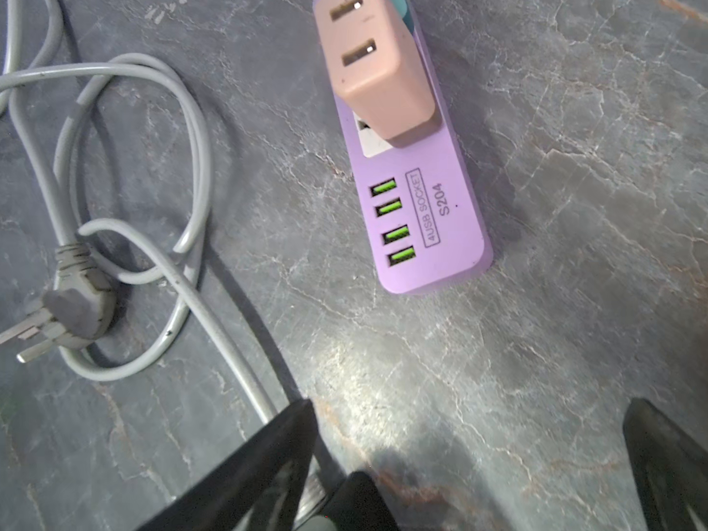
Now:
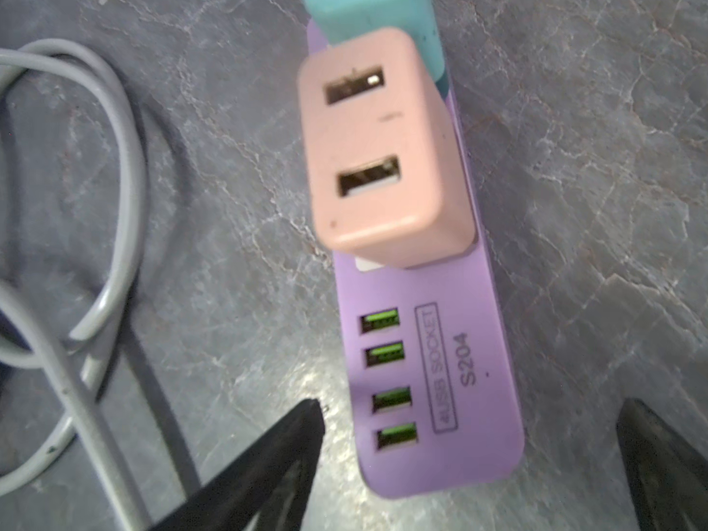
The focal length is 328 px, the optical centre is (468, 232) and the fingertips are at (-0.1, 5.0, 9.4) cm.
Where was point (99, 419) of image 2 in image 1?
[204, 302]
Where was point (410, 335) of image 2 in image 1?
[404, 192]
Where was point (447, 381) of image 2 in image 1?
[431, 214]
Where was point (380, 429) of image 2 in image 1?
[390, 254]
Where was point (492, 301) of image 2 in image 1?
[456, 160]
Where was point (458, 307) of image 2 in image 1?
[434, 168]
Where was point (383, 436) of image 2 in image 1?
[393, 259]
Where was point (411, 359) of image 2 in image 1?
[406, 207]
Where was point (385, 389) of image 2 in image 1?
[391, 229]
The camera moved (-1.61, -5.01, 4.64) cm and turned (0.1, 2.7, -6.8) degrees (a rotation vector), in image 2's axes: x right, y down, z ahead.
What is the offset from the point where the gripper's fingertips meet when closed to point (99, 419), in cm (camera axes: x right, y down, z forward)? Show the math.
In image 1: (204, 302)
Lens distortion: small
With the camera's turn undone = (204, 302) rotated by (-0.1, -2.7, 6.8) degrees = (171, 271)
Parallax in y = 271 - 419 = -148 px
Pixels from centre = 271 - 232 = 39 px
Depth = (focal length * move down - pixels from centre * move ahead) / parallax = (328 * (-5.01) - 39 * 4.64) / (-148) = (-1643.28 - 180.96) / (-148) = -1824.24 / (-148) = 12.3 cm
Right of the camera ≈ -13.9 cm
Down from the camera ≈ 6.6 cm
Offset = (right, down, depth) - fingertips = (-13.9, 6.6, 12.3) - (-0.1, 5.0, 9.4) = (-13.8, 1.6, 2.9) cm
Between the fingers? no
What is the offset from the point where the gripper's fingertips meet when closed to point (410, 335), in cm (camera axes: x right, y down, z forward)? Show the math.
In image 1: (404, 192)
Lens distortion: small
With the camera's turn undone = (404, 192) rotated by (-0.1, -2.7, 6.8) degrees = (393, 184)
Parallax in y = 184 - 335 = -151 px
Pixels from centre = 184 - 232 = -48 px
Depth = (focal length * move down - pixels from centre * move ahead) / parallax = (328 * (-5.01) - (-48) * 4.64) / (-151) = (-1643.28 - (-222.72)) / (-151) = -1420.56 / (-151) = 9.4 cm
Right of the camera ≈ -1.6 cm
Down from the camera ≈ 2.8 cm
Offset = (right, down, depth) - fingertips = (-1.6, 2.8, 9.4) - (-0.1, 5.0, 9.4) = (-1.5, -2.2, 0.0) cm
Between the fingers? no
